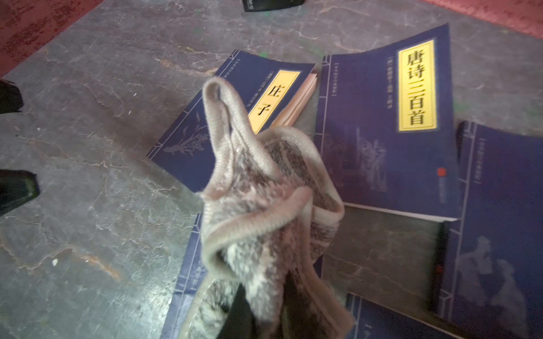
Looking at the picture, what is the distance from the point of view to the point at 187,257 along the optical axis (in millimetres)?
193

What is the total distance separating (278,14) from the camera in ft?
1.010

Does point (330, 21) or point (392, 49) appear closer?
point (392, 49)

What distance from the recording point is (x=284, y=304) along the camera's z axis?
69mm

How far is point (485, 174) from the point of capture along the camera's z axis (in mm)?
185

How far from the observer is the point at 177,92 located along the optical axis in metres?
0.273

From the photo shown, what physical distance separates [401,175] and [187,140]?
0.774 ft

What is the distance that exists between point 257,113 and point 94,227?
0.222 meters

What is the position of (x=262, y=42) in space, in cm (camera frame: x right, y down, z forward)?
(-0.9, -17.8, 29.1)

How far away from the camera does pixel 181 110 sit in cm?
26.2

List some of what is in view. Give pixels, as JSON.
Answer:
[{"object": "grey fuzzy cloth", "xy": [259, 199]}]

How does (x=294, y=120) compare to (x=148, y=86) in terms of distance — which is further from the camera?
(x=148, y=86)

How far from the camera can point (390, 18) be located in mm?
281

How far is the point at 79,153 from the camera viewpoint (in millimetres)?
254

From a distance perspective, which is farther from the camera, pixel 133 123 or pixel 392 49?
pixel 133 123

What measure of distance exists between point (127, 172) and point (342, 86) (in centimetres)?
28.6

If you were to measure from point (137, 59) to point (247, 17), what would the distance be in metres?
0.189

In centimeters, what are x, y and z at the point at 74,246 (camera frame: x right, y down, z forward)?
(-21.5, 8.2, 21.1)
